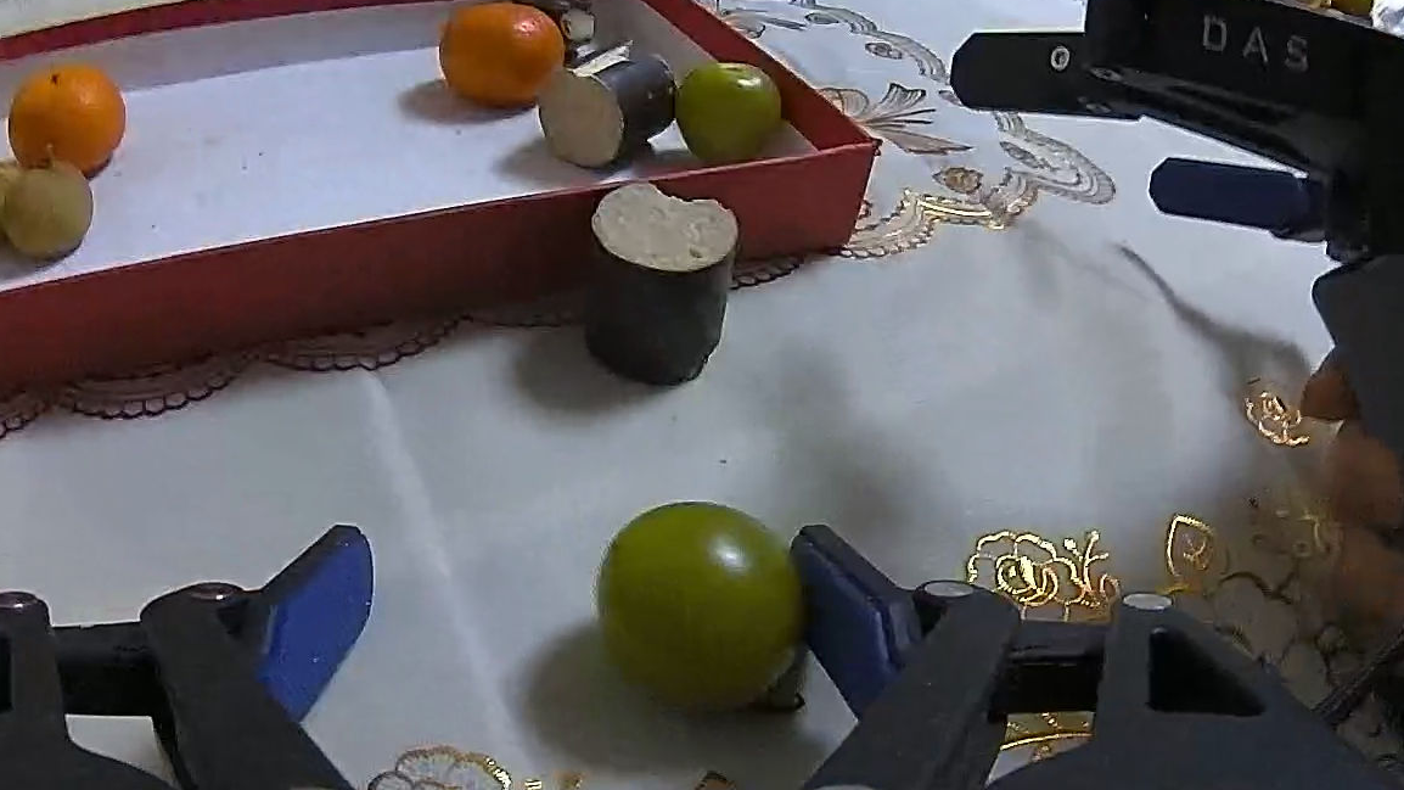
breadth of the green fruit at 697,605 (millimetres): 30
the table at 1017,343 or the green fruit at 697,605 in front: green fruit
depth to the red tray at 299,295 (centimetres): 20.4
